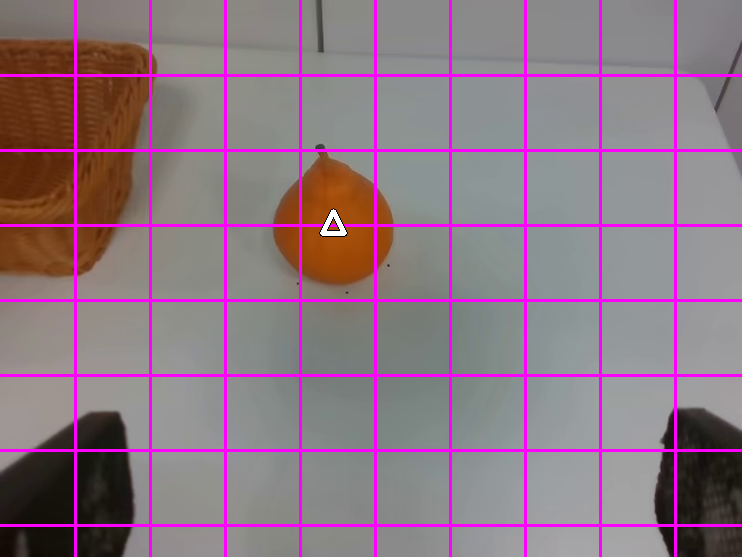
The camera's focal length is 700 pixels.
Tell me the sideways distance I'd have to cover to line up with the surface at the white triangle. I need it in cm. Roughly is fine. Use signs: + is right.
-2
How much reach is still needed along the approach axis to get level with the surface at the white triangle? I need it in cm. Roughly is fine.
34
